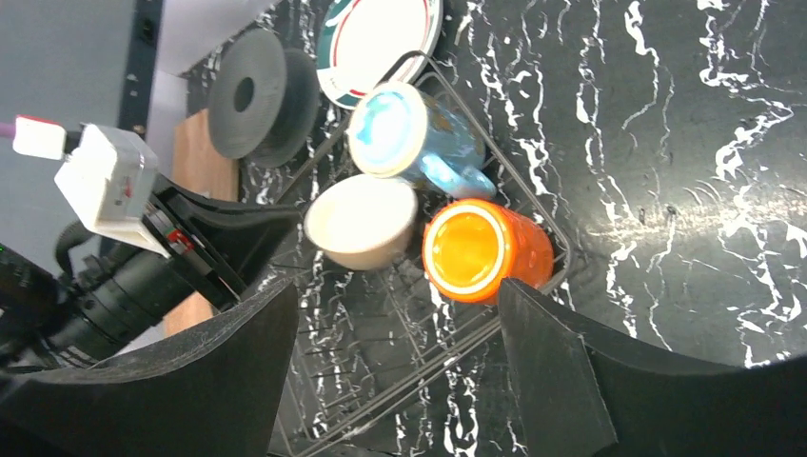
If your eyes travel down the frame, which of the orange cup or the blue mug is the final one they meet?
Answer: the orange cup
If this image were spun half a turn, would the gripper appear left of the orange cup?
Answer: no
